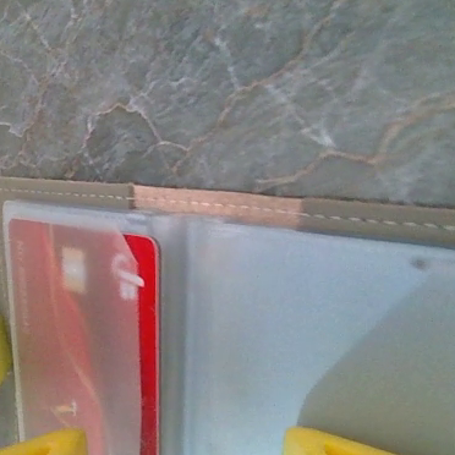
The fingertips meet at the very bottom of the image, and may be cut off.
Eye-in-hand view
I need to move sideways to line up with the red card located at (81, 372), and the move is 3 centimetres left.
